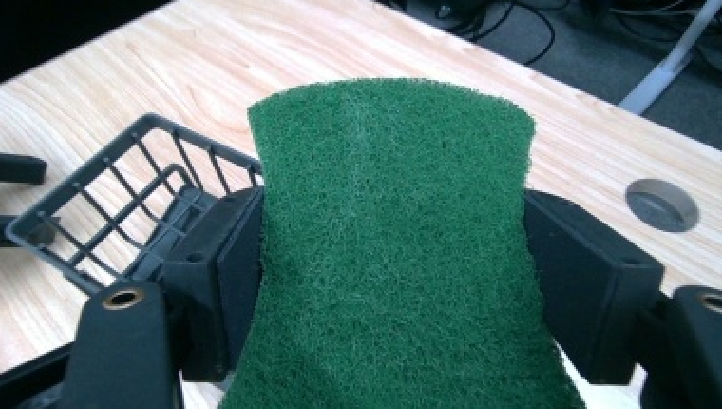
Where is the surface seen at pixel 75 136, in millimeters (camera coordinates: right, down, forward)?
(-261, -63, 372)

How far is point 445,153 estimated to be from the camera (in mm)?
86

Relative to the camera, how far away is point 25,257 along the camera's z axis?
0.300m

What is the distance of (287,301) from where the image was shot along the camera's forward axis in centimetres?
8.2

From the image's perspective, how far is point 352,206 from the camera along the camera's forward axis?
8.4 cm

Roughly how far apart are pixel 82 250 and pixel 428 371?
0.225 m

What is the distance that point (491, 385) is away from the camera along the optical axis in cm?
7.4

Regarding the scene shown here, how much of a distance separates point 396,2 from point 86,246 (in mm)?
1641

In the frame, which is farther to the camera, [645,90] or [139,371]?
[645,90]

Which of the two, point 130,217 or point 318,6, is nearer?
point 130,217

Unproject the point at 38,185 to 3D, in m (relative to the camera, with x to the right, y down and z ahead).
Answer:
(-0.269, -0.016, 0.340)

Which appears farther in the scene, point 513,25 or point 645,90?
point 513,25

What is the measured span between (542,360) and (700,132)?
4.944 feet

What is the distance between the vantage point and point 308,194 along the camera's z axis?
0.283ft

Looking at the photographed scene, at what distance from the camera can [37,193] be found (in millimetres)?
336

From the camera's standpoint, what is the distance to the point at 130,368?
5.0 centimetres

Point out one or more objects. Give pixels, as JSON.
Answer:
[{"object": "dark wire basket", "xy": [118, 217]}]
